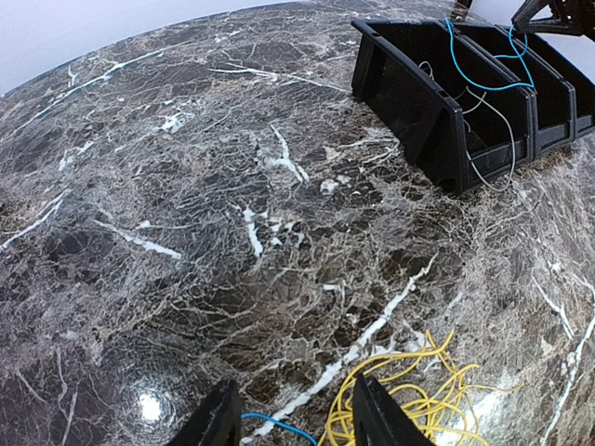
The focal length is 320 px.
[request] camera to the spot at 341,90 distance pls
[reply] Its depth is about 31.4 cm.
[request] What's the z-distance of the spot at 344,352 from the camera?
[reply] 18.4 cm from the camera.
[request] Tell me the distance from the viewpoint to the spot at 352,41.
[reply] Somewhere near 37.8 cm.
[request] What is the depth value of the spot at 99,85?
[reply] Estimated at 31.4 cm.
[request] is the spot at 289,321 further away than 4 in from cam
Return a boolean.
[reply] True
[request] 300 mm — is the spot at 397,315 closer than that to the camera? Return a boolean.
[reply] True
